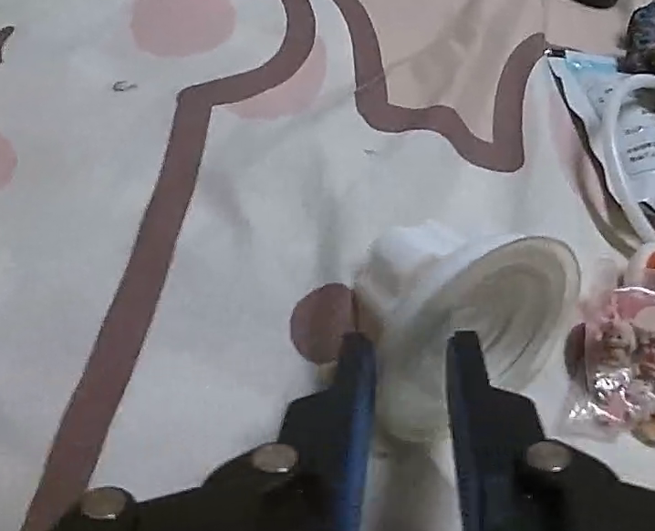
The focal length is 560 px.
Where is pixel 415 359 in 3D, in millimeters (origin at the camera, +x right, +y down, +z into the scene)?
(19, 21, 123)

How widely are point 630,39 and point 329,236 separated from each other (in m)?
0.17

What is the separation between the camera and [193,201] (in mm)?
153

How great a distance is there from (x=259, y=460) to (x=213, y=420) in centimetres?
4.4

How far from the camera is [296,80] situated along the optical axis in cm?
18.5

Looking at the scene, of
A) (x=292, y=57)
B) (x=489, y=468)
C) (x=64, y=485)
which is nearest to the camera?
(x=489, y=468)

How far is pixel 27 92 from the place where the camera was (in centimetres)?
16.4

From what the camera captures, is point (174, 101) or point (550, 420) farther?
point (174, 101)

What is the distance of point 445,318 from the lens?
0.12 m

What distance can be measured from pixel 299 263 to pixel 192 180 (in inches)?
1.58

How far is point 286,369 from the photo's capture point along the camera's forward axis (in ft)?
0.44

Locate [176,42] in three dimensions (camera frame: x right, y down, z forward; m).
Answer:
(-0.056, -0.078, 0.185)

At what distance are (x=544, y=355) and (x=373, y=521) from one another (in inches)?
2.40

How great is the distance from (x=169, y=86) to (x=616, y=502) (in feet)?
0.56

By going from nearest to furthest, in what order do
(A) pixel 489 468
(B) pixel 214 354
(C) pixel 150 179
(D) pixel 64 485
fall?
(A) pixel 489 468, (D) pixel 64 485, (B) pixel 214 354, (C) pixel 150 179

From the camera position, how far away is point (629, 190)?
16.4cm

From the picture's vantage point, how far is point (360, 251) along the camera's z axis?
0.15 m

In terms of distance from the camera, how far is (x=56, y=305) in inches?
5.18

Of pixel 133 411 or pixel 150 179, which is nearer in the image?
pixel 133 411

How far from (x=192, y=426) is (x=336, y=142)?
3.71 inches

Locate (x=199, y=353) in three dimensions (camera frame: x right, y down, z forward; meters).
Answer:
(-0.031, 0.022, 0.133)

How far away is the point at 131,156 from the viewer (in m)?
0.16
